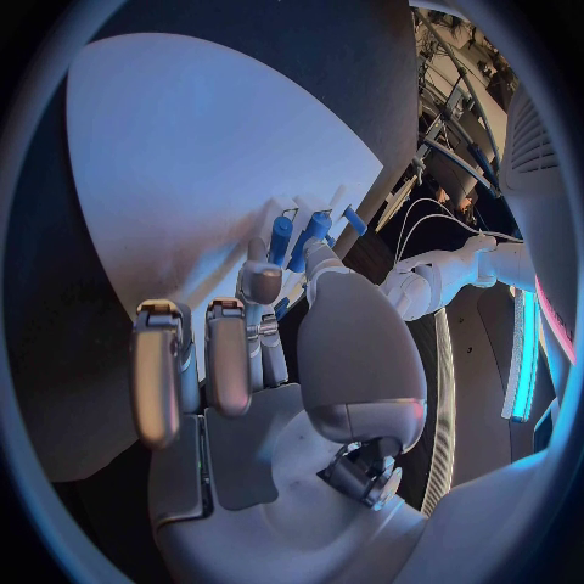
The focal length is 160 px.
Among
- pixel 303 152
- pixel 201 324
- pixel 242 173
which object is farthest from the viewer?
pixel 201 324

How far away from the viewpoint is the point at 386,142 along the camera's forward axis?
19.9 centimetres

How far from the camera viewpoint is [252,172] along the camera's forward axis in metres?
0.089

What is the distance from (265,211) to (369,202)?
1.224 ft

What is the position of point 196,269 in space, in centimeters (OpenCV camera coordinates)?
(-6.5, -1.3, 10.6)

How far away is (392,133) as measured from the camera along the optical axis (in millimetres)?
188

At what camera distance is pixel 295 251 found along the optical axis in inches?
6.68

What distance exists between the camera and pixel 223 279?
0.459 ft

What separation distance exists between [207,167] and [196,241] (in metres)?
0.038

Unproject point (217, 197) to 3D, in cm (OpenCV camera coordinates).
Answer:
(-4.0, -4.3, 8.3)

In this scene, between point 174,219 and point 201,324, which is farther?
point 201,324

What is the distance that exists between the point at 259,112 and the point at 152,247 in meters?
0.080

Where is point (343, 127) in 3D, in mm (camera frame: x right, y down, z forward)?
(50, -119, 114)

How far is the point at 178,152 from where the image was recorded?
0.168 feet

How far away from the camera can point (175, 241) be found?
0.079 meters

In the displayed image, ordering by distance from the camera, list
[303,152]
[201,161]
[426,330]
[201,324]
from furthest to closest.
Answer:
[426,330]
[201,324]
[303,152]
[201,161]

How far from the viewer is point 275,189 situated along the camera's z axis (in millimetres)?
114

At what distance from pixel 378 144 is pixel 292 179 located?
181 millimetres

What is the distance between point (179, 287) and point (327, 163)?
0.155 metres

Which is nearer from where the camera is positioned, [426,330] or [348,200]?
[348,200]

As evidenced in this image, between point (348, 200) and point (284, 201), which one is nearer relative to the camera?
point (284, 201)

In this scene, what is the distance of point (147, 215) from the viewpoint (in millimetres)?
57

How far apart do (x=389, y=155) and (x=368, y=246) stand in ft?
6.308
